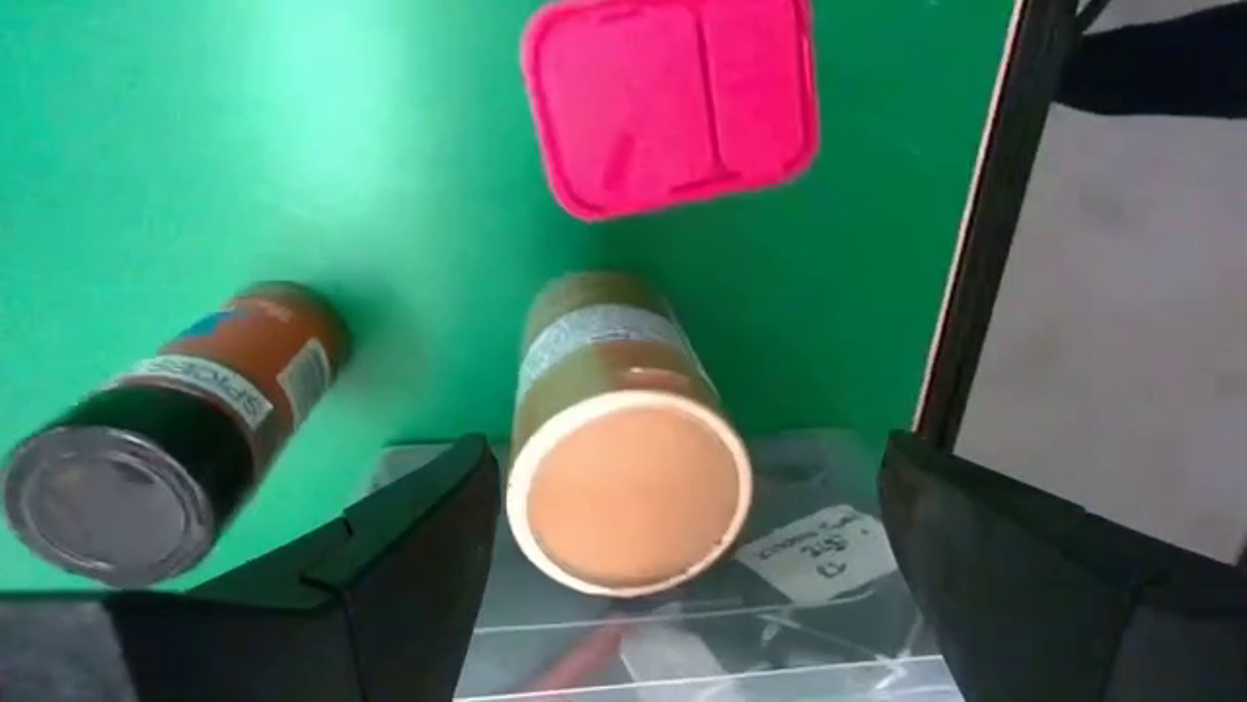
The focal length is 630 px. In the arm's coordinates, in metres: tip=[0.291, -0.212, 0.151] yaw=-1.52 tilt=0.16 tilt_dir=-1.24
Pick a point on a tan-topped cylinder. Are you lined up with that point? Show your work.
Tan-topped cylinder: pixel (630, 484)
Spot straight below the gripper: (661, 415)
Error right in the picture ≈ -0.007 m
Error up in the picture ≈ -0.017 m
Picture right, in the arm's axes = (cos(yaw), sin(yaw)) = (cos(-1.52), sin(-1.52)) = (0.051, -0.999)
Picture up, in the arm's axes = (-sin(yaw), cos(yaw)) = (0.999, 0.051)
Move = error right * picture right + error up * picture up = -0.007 * (0.051, -0.999) + (-0.017) * (0.999, 0.051) = (-0.017, 0.006) m
Goal = tip + move = (0.291, -0.212) + (-0.017, 0.006) = (0.274, -0.206) m
Distance to move = sqrt((-0.017)^2 + 0.006^2) = 0.018 m
Lined up (within 0.02 m)? 0.018 < 0.02, so yes
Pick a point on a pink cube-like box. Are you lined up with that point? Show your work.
Pink cube-like box: pixel (673, 98)
Spot straight below the gripper: (661, 415)
Error right in the picture ≈ 0.007 m
Error up in the picture ≈ 0.064 m
Picture right, in the arm's axes = (cos(yaw), sin(yaw)) = (cos(-1.52), sin(-1.52)) = (0.051, -0.999)
Picture up, in the arm's axes = (-sin(yaw), cos(yaw)) = (0.999, 0.051)
Move = error right * picture right + error up * picture up = 0.007 * (0.051, -0.999) + 0.064 * (0.999, 0.051) = (0.064, -0.004) m
Goal = tip + move = (0.291, -0.212) + (0.064, -0.004) = (0.355, -0.216) m
Distance to move = sqrt(0.064^2 + (-0.004)^2) = 0.064 m
Lined up (within 0.02 m)? 0.064 >= 0.02, so no
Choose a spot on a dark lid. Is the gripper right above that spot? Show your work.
Dark lid: pixel (106, 504)
Spot straight below the gripper: (661, 415)
Error right in the picture ≈ -0.120 m
Error up in the picture ≈ -0.019 m
Picture right, in the arm's axes = (cos(yaw), sin(yaw)) = (cos(-1.52), sin(-1.52)) = (0.051, -0.999)
Picture up, in the arm's axes = (-sin(yaw), cos(yaw)) = (0.999, 0.051)
Move = error right * picture right + error up * picture up = -0.120 * (0.051, -0.999) + (-0.019) * (0.999, 0.051) = (-0.025, 0.119) m
Goal = tip + move = (0.291, -0.212) + (-0.025, 0.119) = (0.266, -0.093) m
Distance to move = sqrt((-0.025)^2 + 0.119^2) = 0.122 m
Lined up (within 0.02 m)? 0.122 >= 0.02, so no
